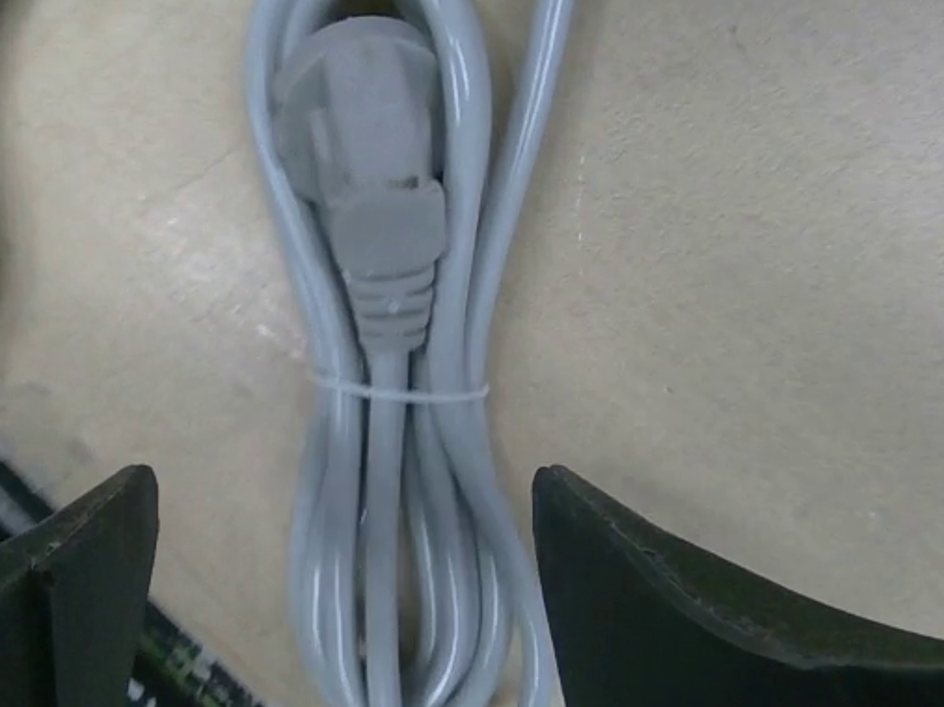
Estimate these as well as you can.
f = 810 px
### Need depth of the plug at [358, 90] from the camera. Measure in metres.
0.130 m.

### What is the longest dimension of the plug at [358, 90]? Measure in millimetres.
58 mm.

